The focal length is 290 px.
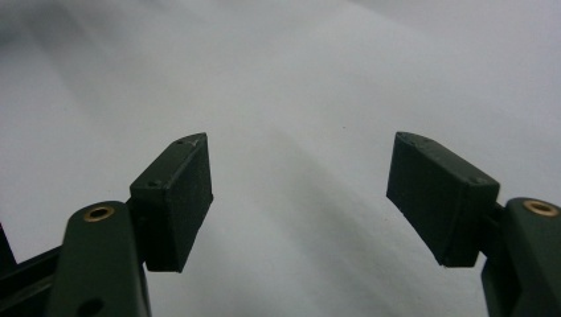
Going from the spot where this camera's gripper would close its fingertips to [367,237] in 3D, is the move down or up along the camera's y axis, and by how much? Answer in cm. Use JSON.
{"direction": "down", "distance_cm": 2.9}

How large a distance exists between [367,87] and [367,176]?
62 mm

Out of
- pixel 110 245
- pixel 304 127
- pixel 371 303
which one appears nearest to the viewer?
pixel 110 245

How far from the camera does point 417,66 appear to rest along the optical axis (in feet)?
0.604

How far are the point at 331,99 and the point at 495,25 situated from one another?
0.123 metres

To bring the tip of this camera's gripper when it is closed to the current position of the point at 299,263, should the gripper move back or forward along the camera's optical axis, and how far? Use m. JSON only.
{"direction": "forward", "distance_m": 0.026}

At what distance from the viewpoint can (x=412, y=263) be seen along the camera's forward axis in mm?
129

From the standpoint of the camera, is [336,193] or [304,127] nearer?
[336,193]

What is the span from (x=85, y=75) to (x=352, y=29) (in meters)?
0.217

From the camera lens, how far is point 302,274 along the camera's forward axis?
13.5 cm

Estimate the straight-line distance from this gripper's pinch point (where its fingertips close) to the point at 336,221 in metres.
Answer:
0.045

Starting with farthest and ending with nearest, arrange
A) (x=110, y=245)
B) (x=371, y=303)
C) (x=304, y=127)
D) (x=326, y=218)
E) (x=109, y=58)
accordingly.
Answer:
(x=109, y=58), (x=304, y=127), (x=326, y=218), (x=371, y=303), (x=110, y=245)

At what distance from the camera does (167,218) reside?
73 mm

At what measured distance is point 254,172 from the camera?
166 mm

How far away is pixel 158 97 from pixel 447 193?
0.196m

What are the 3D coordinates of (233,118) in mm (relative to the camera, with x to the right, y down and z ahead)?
(-30, -27, 188)

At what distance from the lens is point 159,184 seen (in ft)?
0.238

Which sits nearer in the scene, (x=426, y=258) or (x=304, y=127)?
(x=426, y=258)

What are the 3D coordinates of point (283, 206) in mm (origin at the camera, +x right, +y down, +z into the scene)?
(2, 25, 154)

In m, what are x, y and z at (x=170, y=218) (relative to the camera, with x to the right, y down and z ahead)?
(-0.028, 0.015, 0.073)

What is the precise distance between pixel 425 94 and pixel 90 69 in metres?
0.257

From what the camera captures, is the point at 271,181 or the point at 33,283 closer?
the point at 33,283

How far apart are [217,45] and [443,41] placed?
0.534ft

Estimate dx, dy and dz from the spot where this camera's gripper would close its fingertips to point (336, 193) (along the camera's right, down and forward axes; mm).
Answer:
(21, 10, 40)

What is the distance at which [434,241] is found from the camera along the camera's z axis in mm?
82

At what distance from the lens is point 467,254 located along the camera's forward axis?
0.251ft

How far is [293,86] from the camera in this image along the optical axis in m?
0.192
